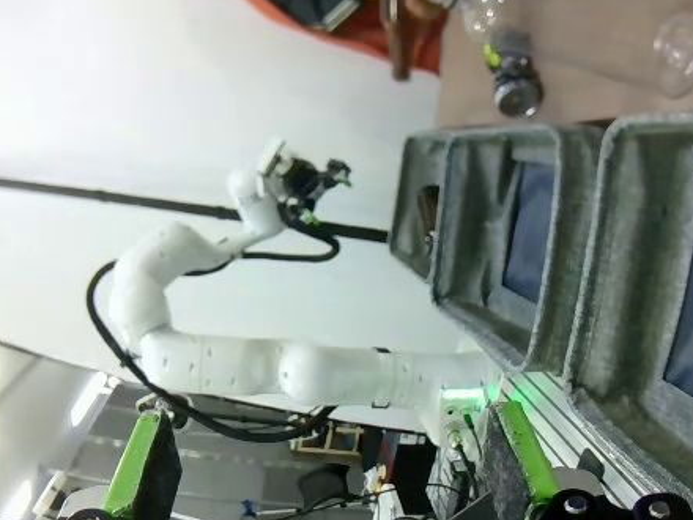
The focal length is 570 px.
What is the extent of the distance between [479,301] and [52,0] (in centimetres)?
136.0

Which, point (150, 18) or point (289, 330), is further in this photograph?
point (289, 330)

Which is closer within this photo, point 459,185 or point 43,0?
point 459,185

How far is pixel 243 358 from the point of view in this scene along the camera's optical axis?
992mm

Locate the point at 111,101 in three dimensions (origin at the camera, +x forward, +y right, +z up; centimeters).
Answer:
(138.1, -61.6, 41.8)

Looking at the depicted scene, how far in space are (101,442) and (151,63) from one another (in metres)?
3.337

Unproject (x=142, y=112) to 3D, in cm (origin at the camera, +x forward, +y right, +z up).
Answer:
(139.3, -52.8, 38.5)

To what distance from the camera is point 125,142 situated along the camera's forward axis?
1410 millimetres

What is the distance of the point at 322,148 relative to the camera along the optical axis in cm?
143.3

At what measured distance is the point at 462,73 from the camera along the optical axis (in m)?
0.980

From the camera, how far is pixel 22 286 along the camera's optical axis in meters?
1.688

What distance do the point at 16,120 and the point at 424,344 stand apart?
1.345 metres

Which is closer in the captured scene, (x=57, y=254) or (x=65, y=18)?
(x=65, y=18)

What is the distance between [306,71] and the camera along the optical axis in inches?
54.46

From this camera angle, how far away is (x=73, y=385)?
12.236 ft

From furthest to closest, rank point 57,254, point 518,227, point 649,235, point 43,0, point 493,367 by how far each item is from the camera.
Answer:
point 57,254
point 43,0
point 493,367
point 518,227
point 649,235

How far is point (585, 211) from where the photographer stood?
450mm

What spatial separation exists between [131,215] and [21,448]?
2.247 meters

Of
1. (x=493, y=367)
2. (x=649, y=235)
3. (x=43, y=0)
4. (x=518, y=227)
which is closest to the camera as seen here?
(x=649, y=235)

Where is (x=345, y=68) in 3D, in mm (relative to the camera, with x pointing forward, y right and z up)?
(1383, 1, 479)

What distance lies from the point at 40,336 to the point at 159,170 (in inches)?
36.63

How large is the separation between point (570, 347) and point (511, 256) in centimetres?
30.1

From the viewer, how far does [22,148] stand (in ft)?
4.582
